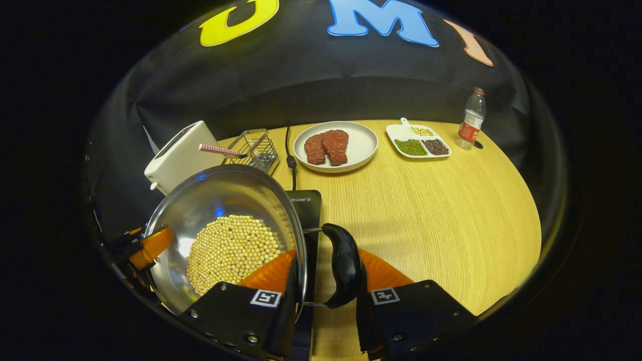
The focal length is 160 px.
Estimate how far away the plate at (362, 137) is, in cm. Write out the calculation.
Actual size ~ 20.2 cm
Edges: (293, 147), (377, 147)
Apparent size = 377 - 293 = 84 px
Depth = focal length * actual size / apparent size = 160 * 20.2 / 84 = 38.5 cm
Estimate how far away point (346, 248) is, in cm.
10.6
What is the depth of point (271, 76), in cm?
35.1
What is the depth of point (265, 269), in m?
0.092
